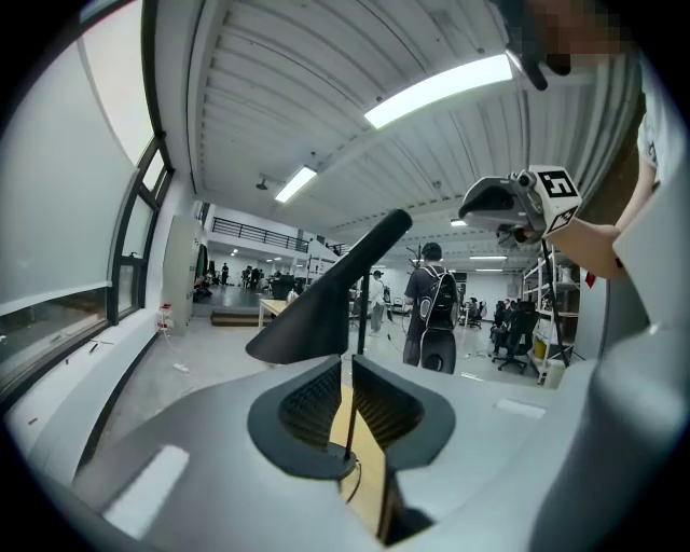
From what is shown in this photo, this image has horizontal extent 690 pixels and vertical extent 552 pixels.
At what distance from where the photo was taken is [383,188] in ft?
8.567

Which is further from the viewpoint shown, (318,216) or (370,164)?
(318,216)

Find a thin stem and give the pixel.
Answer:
[362,315]

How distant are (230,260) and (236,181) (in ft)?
12.686

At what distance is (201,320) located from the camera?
2613 millimetres

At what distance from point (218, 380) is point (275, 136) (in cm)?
289.7

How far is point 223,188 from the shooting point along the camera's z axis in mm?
2755

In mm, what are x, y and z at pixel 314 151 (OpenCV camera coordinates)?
(-414, -1692, 1889)

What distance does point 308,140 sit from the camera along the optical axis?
1.691 m

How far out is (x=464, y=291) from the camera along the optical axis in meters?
4.899

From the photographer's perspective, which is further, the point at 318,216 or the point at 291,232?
the point at 291,232

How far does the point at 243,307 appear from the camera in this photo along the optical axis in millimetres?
3387

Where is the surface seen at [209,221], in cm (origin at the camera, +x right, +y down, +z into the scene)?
(-503.2, -200.6, 488.6)

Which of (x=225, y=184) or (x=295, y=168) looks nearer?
(x=295, y=168)

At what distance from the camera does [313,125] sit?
4.766 feet

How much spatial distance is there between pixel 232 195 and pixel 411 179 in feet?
12.248

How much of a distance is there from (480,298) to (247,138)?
7.001m

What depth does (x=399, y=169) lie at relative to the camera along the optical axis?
6.796 feet
